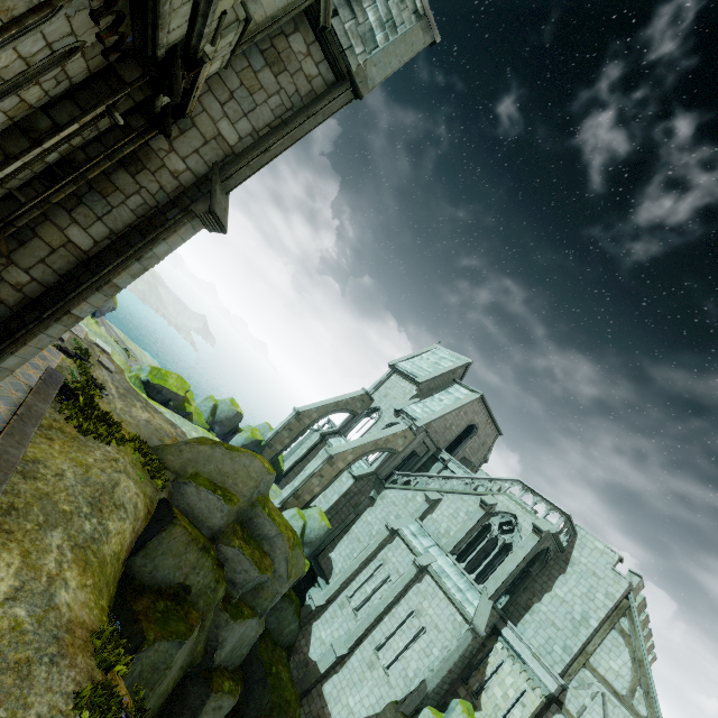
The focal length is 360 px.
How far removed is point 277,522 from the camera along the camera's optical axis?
61.0ft

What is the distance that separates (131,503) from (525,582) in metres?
21.8

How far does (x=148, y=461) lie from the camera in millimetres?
15234

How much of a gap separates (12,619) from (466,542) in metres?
21.4

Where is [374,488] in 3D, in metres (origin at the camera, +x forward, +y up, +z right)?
(27.83, -10.04, 1.17)

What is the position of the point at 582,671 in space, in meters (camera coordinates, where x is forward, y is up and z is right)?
(18.38, -15.99, 11.46)

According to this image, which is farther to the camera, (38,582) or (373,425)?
(373,425)

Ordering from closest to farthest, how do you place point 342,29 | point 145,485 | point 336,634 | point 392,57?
point 342,29 < point 392,57 < point 145,485 < point 336,634

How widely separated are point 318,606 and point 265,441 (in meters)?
13.1

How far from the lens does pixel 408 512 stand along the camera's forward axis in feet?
84.6

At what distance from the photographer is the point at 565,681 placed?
18.3 metres

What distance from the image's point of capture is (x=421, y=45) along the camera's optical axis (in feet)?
41.2

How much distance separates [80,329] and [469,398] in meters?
28.5

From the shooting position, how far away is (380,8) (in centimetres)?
1113

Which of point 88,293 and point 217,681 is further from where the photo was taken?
point 217,681

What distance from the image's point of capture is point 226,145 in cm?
960

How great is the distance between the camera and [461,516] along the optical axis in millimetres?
23672

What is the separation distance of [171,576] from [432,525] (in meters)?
16.7

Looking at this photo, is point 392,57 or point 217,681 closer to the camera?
point 392,57

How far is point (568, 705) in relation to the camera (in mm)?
17844

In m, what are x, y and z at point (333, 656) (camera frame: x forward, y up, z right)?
(19.98, -16.58, -1.41)

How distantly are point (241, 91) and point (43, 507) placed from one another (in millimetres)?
12248

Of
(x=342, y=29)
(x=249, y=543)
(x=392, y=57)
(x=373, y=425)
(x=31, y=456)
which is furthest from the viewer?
(x=373, y=425)
